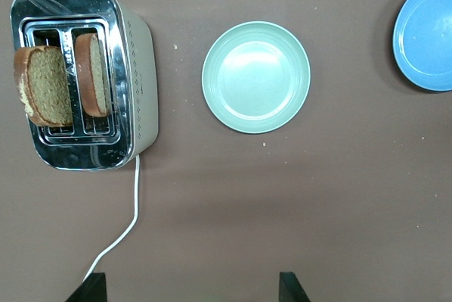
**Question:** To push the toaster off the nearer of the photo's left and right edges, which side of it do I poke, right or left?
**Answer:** right

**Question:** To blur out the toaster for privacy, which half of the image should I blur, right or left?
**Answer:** left

